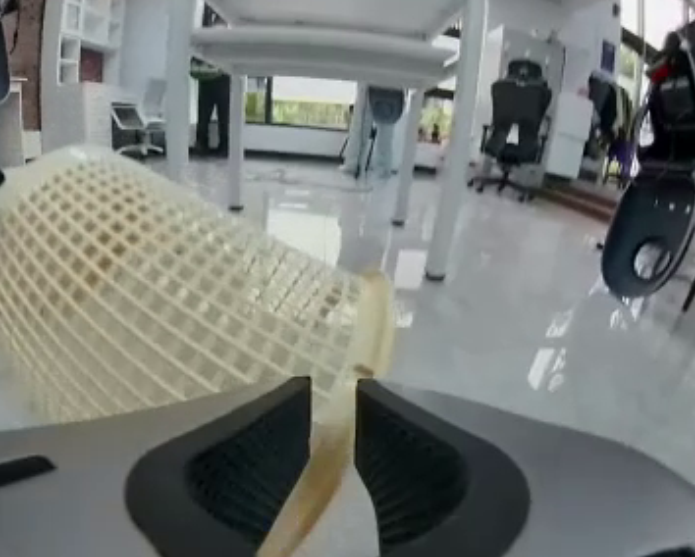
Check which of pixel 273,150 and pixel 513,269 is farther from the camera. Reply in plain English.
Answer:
Ranking pixel 273,150 and pixel 513,269 by depth, the farther comes out as pixel 273,150.
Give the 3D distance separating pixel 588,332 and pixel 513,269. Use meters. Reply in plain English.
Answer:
Going straight from pixel 588,332 to pixel 513,269 covers 0.4 m.
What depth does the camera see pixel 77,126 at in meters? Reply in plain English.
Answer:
Along the camera's viewing axis, pixel 77,126 is 1.9 m out.
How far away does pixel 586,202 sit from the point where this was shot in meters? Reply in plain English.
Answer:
Pixel 586,202 sits 2.5 m from the camera.
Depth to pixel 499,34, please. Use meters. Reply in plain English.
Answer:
The estimated depth of pixel 499,34 from the camera is 2.5 m.
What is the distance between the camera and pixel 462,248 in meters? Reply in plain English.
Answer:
Along the camera's viewing axis, pixel 462,248 is 1.1 m out.
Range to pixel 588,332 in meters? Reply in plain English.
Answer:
Looking through the camera, pixel 588,332 is about 0.6 m away.
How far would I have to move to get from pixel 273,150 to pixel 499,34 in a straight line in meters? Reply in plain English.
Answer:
The actual distance between pixel 273,150 and pixel 499,34 is close to 3.1 m.
